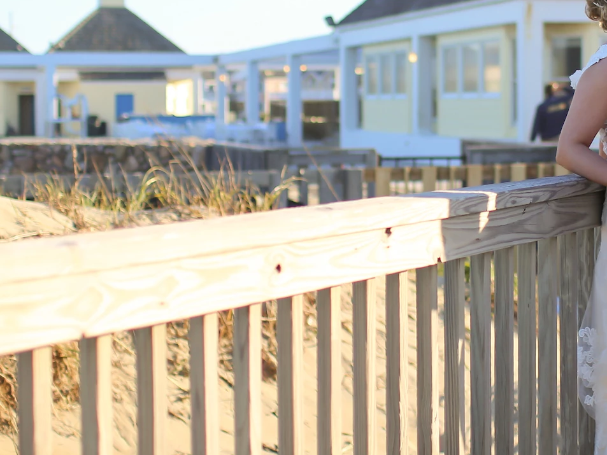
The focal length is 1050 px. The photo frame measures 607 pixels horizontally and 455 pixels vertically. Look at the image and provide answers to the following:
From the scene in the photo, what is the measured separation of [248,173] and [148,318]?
287 inches

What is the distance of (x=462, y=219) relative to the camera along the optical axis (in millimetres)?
2867

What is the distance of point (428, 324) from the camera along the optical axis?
2896mm

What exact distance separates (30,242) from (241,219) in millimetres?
525

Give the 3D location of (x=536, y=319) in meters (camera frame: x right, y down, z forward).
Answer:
(0.76, 0.30, 3.40)

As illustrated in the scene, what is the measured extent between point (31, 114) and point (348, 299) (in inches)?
1627

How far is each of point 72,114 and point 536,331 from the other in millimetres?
44436

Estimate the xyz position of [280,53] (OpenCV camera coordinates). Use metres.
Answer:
(-0.69, -5.31, 31.89)

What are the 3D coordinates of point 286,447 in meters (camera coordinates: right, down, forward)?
(-0.03, 0.49, 2.39)

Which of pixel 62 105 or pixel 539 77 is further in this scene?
pixel 62 105

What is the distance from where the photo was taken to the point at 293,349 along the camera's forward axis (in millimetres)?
2380

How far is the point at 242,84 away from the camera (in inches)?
2456

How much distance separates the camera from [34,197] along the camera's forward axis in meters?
7.52

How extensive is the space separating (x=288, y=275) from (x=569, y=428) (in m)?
1.59

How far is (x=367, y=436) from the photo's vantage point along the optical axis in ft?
8.81

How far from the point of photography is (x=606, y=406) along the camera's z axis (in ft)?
11.2

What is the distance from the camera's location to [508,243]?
10.1ft

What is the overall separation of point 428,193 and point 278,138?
29.4m

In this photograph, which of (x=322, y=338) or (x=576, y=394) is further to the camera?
(x=576, y=394)

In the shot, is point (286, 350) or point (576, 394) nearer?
point (286, 350)

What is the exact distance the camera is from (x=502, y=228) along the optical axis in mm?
3039

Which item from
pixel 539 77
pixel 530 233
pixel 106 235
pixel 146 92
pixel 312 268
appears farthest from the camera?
pixel 146 92

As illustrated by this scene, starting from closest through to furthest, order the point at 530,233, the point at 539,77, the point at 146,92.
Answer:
the point at 530,233 → the point at 539,77 → the point at 146,92
